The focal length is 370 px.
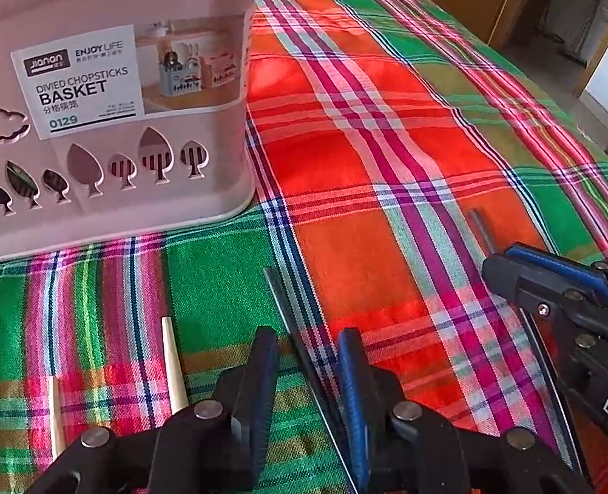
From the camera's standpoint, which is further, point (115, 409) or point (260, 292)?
point (260, 292)

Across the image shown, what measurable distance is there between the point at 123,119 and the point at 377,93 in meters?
0.167

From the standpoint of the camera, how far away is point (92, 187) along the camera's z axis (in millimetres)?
125

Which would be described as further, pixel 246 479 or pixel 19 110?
pixel 19 110

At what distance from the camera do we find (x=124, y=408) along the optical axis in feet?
0.348

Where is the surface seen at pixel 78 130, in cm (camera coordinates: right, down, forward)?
(-7.4, -3.8, 10.2)

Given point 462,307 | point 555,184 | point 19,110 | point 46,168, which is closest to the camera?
point 19,110

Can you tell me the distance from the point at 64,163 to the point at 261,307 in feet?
0.296

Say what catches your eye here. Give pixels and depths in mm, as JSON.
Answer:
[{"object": "dark chopstick", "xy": [297, 334], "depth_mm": 129}, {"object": "plaid tabletop", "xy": [393, 134], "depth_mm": 199}]

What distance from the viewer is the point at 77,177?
11.8 centimetres

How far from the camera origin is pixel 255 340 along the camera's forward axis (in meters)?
0.112

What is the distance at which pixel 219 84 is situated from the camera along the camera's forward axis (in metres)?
0.107

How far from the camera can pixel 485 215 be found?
0.172 m

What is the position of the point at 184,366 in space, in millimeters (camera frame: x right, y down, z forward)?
(-41, 41, 119)

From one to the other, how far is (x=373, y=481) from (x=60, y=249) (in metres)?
0.146

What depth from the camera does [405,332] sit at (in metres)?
0.135

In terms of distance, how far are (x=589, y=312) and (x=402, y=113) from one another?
0.518 ft

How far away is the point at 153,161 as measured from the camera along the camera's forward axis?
126mm
